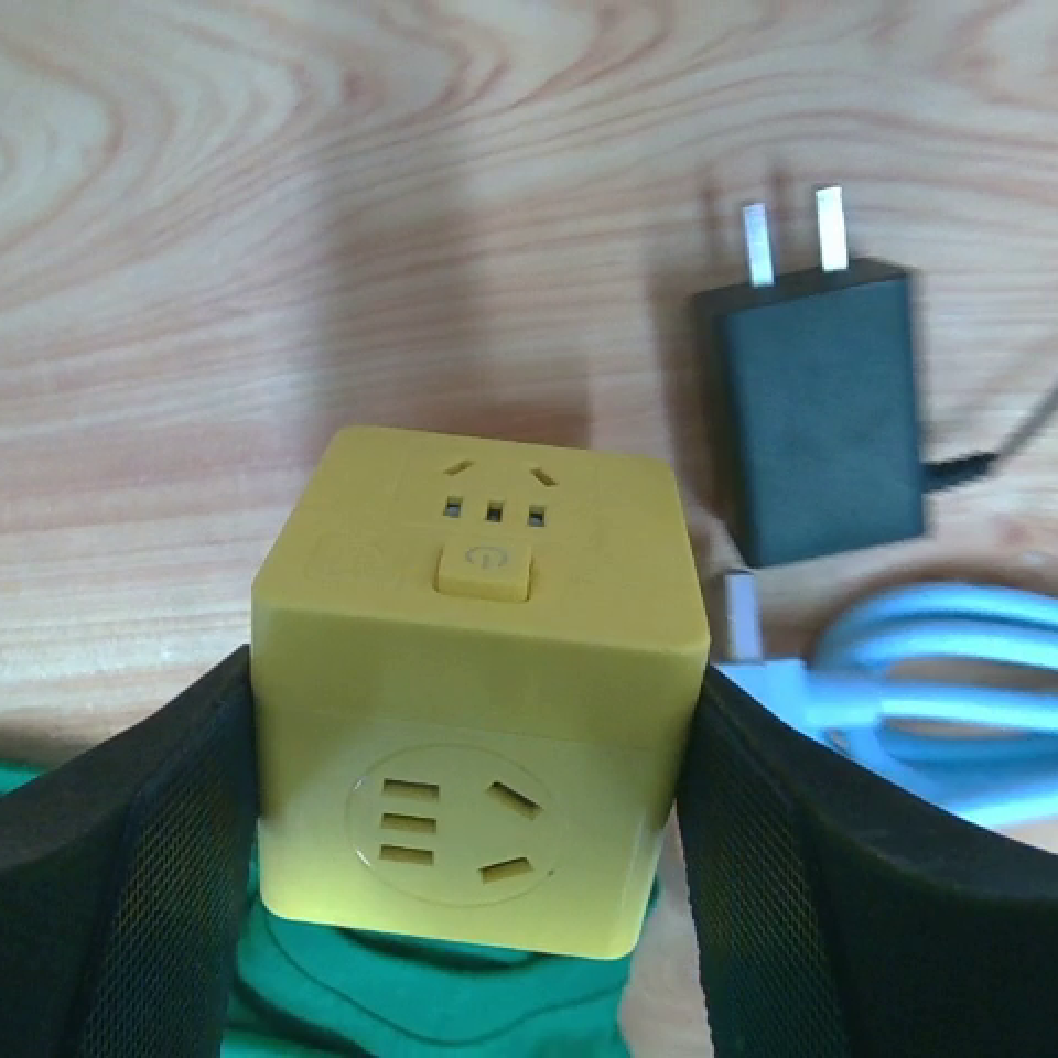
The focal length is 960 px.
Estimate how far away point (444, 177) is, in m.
0.17
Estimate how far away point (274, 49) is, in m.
0.17
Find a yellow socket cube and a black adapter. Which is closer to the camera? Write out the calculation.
Yellow socket cube: at (477, 574), depth ~ 12.1 cm
Black adapter: at (812, 408), depth ~ 16.4 cm
Depths: 12.1 < 16.4
Closer to the camera: yellow socket cube
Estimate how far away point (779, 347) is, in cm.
16.0
